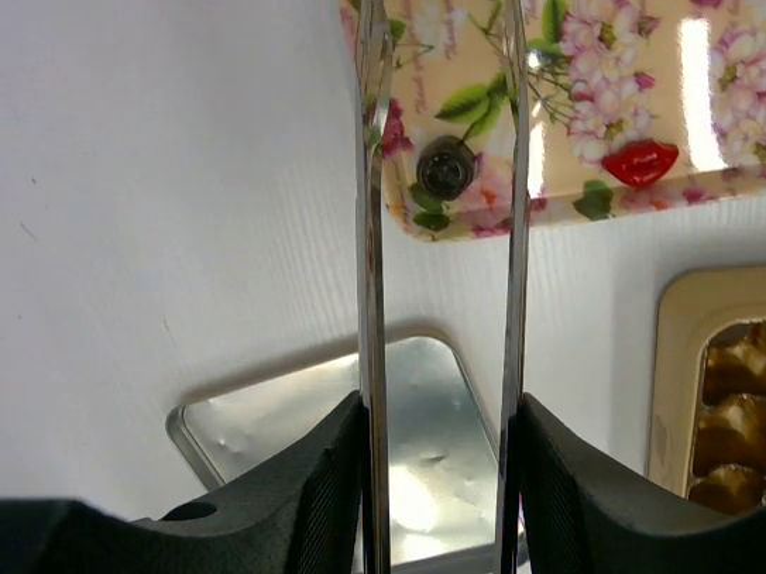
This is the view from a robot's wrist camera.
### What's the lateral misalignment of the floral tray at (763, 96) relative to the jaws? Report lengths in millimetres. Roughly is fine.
Right: 140 mm.

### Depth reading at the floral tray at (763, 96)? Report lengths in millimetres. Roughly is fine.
239 mm.

